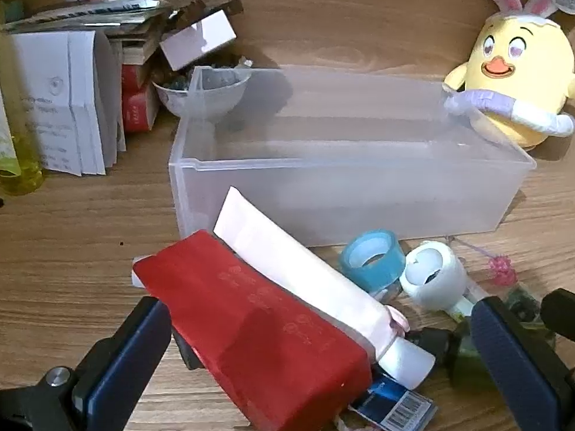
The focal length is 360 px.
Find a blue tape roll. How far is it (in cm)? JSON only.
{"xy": [373, 257], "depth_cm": 22.5}
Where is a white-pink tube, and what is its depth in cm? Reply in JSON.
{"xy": [303, 281], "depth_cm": 18.5}
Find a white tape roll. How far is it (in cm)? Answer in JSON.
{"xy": [434, 274], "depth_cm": 20.3}
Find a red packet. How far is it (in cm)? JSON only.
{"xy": [257, 337], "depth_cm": 15.1}
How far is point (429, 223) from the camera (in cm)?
26.3
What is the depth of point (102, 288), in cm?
19.6
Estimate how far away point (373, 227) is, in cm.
25.2
